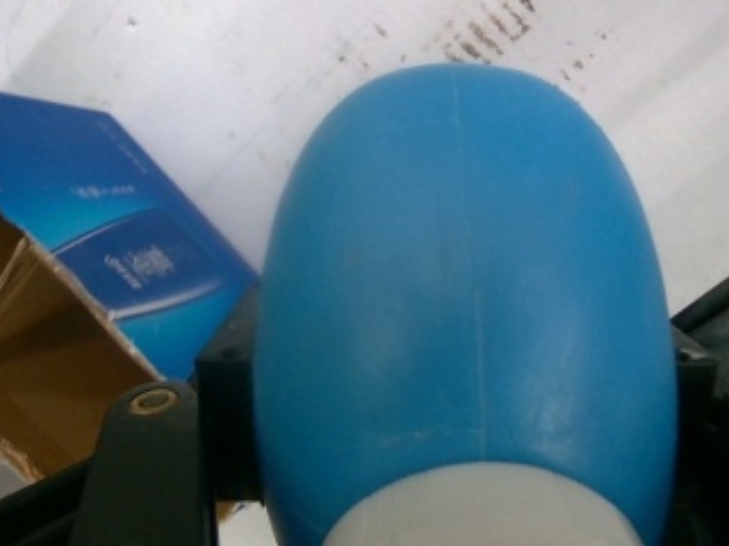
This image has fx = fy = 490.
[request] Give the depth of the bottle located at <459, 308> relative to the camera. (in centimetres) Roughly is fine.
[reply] That's 6 centimetres.
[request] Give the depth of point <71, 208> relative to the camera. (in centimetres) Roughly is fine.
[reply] That's 25 centimetres.
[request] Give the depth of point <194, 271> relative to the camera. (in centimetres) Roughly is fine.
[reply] That's 31 centimetres.
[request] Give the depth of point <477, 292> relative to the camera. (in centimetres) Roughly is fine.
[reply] That's 6 centimetres.
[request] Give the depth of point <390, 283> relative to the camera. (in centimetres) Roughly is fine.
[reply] That's 7 centimetres.
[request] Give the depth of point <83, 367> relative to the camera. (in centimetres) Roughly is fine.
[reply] That's 31 centimetres.
